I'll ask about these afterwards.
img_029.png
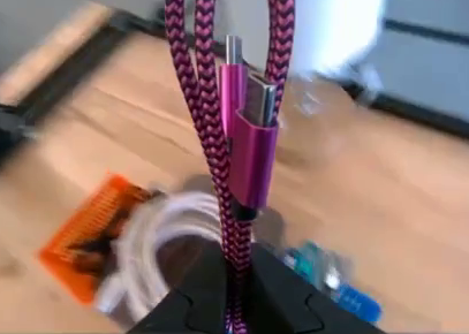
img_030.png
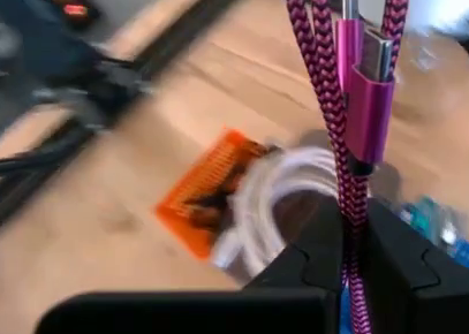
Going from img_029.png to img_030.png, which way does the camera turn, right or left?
left
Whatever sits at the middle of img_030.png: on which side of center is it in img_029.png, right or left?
left
